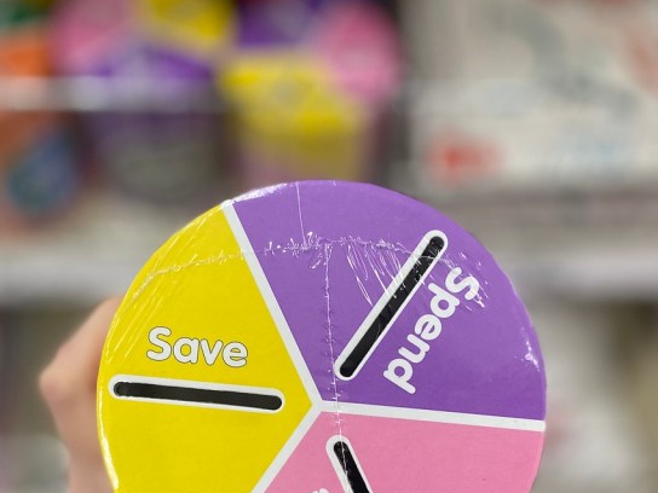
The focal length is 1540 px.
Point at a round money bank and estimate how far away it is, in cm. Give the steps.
Position in the image: (321, 405)
Edge pixels: (102, 439), (543, 371)
Size in the image = sqrt((543 - 102)^2 + (439 - 371)^2) = 446 px
Physical size ≈ 10.0 cm
Distance from the camera = focal length * physical size / size in the image = 1540 * 10.0 / 446 = 34.5 cm
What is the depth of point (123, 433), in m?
0.343
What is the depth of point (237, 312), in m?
0.342
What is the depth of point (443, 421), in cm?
34.5
